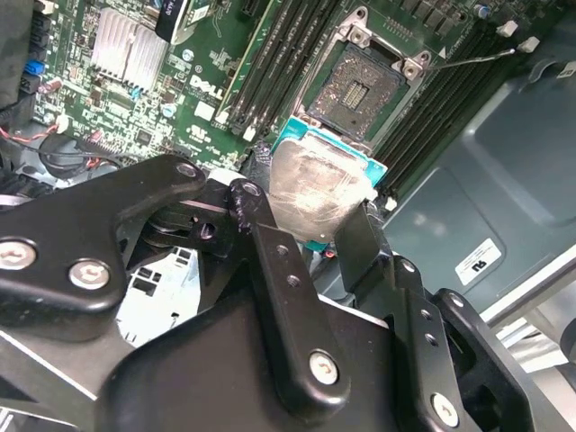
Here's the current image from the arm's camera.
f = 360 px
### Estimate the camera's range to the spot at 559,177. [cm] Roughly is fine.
20 cm

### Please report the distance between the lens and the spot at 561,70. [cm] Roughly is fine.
23 cm

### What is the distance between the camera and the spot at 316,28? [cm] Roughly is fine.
24 cm

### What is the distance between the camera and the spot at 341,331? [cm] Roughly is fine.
8 cm

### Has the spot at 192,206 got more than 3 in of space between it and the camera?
yes

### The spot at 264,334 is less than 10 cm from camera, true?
yes

